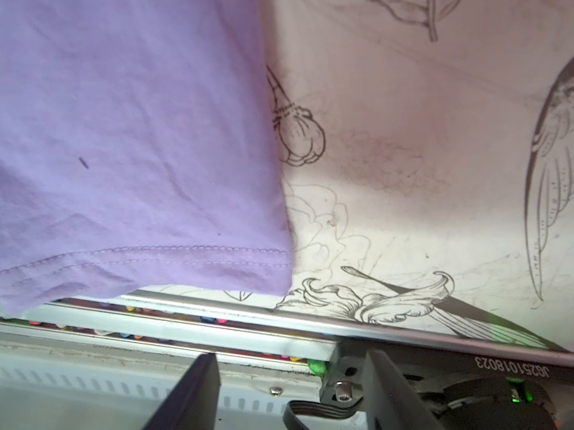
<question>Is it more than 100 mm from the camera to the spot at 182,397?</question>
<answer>No</answer>
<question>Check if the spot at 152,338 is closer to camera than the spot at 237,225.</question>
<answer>No</answer>
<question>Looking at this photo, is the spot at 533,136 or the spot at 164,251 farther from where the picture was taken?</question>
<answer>That's the spot at 164,251.</answer>
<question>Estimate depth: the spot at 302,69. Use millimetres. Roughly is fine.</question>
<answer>89 mm, roughly.</answer>
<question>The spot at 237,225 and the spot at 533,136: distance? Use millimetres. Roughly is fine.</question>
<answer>I get 111 mm.</answer>
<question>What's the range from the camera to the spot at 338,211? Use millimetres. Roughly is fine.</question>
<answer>It's 121 mm away.</answer>
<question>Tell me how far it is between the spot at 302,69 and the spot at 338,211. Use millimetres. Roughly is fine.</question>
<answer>I get 54 mm.</answer>
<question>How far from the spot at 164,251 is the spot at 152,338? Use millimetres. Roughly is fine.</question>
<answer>The distance is about 91 mm.</answer>
